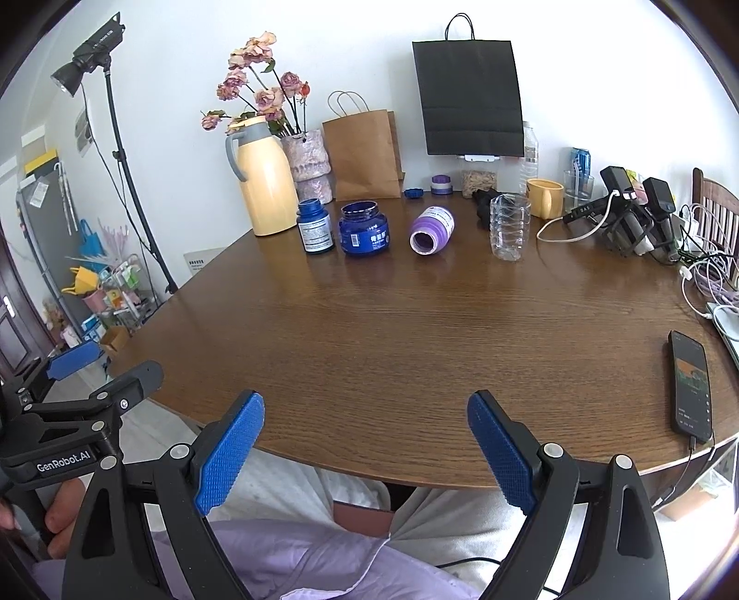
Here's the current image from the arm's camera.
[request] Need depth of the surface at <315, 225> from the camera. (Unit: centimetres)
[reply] 48.8 cm
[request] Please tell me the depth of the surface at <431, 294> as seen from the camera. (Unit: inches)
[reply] 14.4 in
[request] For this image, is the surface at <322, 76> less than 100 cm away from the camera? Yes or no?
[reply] yes
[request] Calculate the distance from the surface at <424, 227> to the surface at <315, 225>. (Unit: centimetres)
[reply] 19.7 cm
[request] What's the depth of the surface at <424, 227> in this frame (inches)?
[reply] 16.3 in
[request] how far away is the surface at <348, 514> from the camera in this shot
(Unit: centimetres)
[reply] 34.8 cm
